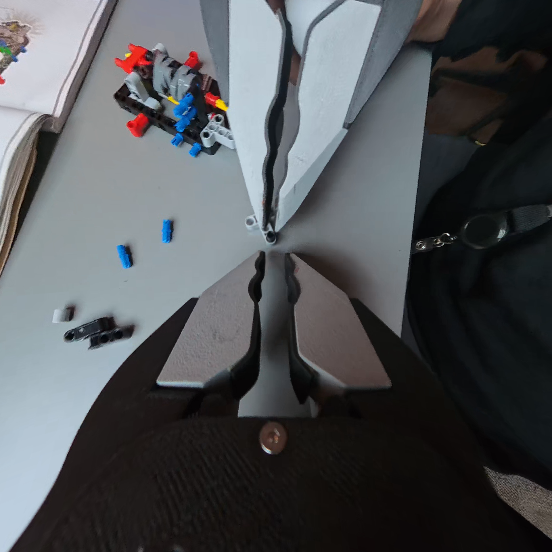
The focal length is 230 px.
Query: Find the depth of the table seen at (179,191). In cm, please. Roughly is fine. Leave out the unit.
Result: 17
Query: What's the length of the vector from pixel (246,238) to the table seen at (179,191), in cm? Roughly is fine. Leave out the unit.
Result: 6
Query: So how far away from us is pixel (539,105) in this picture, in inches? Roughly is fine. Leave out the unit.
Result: 13
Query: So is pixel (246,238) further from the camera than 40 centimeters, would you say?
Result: no
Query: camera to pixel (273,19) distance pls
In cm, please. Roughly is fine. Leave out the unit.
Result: 10
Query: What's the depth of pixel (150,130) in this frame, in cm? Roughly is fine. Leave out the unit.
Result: 18
